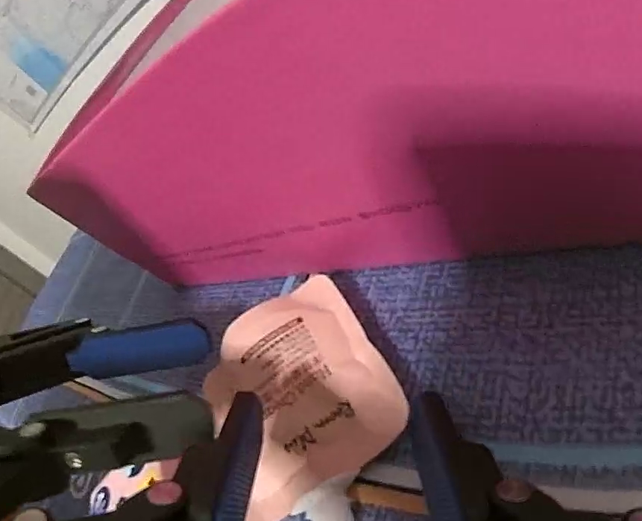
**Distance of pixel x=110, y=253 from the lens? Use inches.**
The range from the camera to pixel x=110, y=253 is 15.2 inches.

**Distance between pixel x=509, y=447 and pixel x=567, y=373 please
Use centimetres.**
Pixel x=509, y=447 and pixel x=567, y=373 are 2.4 centimetres apart.

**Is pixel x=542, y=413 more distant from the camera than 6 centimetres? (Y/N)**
Y

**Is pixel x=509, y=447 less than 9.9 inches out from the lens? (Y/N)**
Y

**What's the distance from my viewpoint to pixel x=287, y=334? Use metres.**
In this image, the depth of pixel x=287, y=334 is roughly 0.152 metres.

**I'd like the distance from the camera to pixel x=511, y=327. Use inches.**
Along the camera's viewing axis, pixel x=511, y=327 is 4.8 inches out.

